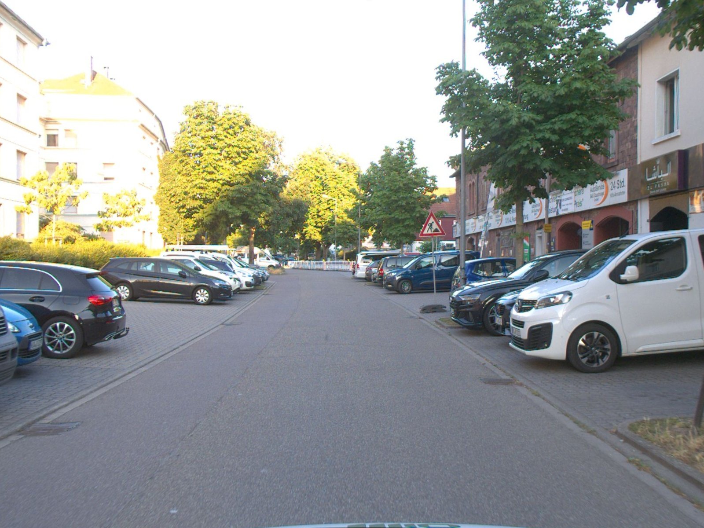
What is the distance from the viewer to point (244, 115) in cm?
3733

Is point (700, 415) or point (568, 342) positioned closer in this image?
point (700, 415)

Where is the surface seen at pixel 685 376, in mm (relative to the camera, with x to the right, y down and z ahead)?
(4278, 1381, 9034)

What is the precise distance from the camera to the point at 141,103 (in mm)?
70949

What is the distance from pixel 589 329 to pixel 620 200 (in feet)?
49.5

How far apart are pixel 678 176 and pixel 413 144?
978 inches

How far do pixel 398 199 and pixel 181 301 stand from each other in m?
19.6

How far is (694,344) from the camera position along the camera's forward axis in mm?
9894

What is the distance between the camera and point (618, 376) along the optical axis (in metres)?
9.24

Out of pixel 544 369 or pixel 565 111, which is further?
pixel 565 111

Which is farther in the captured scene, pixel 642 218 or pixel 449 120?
pixel 642 218

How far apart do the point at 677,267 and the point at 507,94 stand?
9.46m

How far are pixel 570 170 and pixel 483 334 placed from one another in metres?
6.72

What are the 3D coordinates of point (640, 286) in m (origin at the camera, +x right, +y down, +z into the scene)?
(4.05, 0.30, 9.87)

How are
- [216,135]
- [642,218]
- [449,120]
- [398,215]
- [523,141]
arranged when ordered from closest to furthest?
[523,141]
[449,120]
[642,218]
[216,135]
[398,215]

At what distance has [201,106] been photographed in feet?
123

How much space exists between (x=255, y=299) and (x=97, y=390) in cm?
1933

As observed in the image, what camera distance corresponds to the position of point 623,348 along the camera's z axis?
10012 mm

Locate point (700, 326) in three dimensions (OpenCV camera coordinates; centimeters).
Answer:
(489, 83, 988)

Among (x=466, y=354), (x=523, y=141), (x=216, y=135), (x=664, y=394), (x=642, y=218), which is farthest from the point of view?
(x=216, y=135)

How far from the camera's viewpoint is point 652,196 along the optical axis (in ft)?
68.5

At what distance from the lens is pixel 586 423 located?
22.9 feet

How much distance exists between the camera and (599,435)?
6.47 meters
